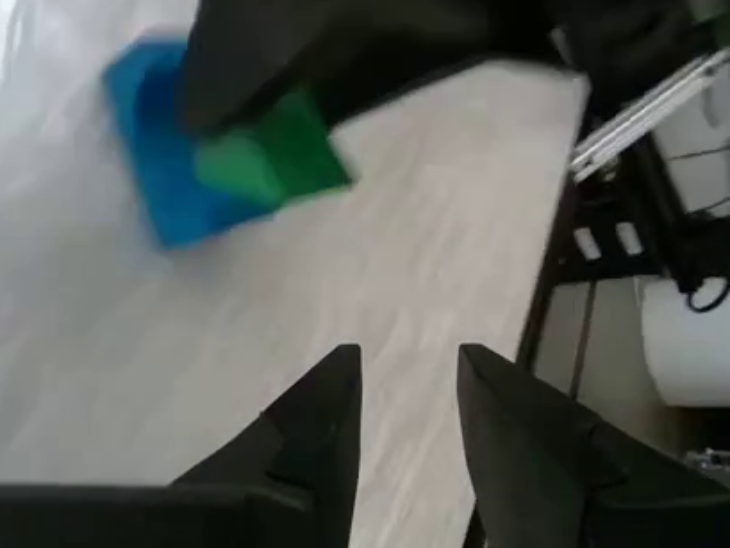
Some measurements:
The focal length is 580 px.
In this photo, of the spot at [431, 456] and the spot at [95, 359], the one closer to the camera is the spot at [95, 359].
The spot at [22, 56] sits 0.165 m from the camera.
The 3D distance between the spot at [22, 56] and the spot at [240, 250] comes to 0.092 m.
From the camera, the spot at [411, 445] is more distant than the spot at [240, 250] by 0.055 m.
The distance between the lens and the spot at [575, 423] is 0.071 m.
